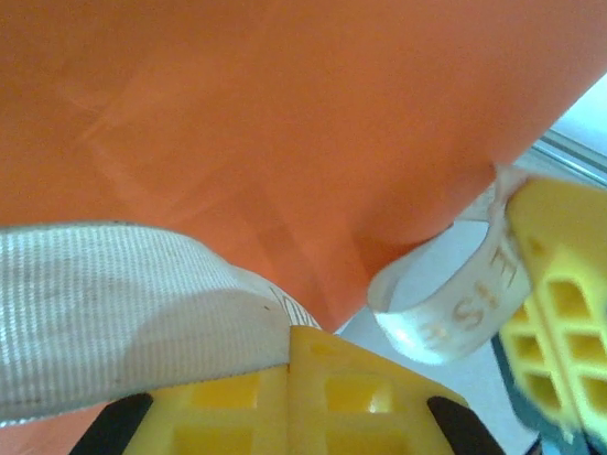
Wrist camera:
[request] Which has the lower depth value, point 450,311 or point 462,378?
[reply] point 450,311
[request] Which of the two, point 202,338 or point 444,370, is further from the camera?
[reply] point 444,370
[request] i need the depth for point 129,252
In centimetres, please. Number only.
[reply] 6.5
